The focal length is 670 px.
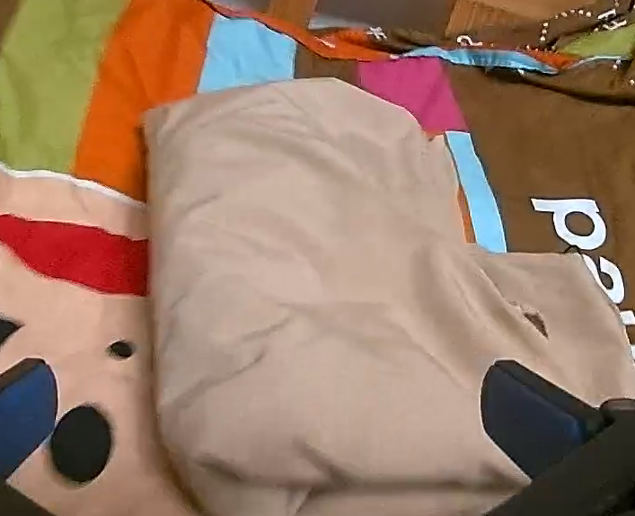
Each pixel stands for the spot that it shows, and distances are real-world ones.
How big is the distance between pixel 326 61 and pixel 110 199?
0.283 m

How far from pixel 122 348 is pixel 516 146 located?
1.302ft

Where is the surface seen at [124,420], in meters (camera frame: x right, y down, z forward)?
(-0.096, 0.083, 0.321)

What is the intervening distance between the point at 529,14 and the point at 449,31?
9.6cm

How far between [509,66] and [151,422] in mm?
497

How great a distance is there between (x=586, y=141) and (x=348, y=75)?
0.238 meters

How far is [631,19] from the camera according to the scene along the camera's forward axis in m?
0.637

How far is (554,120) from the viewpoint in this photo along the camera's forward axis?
0.607 m

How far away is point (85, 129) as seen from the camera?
45.8 cm

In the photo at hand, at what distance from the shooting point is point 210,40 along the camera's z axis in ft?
1.869

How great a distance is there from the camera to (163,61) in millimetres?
530

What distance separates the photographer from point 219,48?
1.873 feet

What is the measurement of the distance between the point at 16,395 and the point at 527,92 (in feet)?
1.989

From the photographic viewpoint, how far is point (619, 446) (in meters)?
0.086

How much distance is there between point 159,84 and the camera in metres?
0.522

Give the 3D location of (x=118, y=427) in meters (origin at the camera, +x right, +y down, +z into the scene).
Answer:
(-0.098, 0.086, 0.317)

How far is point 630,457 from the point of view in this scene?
0.083 m

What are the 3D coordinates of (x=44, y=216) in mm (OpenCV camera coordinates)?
(-176, -25, 406)
